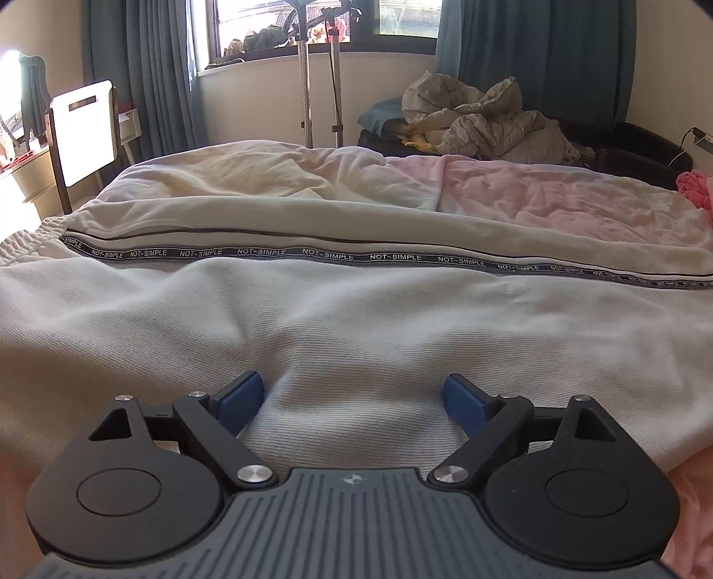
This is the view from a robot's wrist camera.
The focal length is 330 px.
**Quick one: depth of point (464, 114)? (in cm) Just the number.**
104.8

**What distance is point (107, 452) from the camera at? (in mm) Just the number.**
56

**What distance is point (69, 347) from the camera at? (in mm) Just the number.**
115

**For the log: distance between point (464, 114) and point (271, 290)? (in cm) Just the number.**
117.8

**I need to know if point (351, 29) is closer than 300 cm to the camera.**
Yes.

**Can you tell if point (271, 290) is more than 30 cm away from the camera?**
No.

